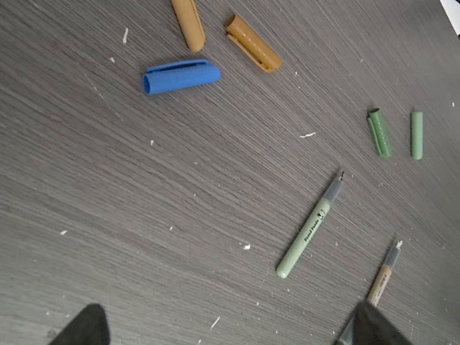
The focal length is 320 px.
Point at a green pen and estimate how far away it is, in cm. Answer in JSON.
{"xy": [323, 205], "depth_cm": 31.1}
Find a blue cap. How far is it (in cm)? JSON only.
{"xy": [192, 72], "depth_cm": 22.8}
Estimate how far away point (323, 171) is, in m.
0.326
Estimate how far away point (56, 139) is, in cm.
18.6
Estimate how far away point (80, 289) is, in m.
0.192
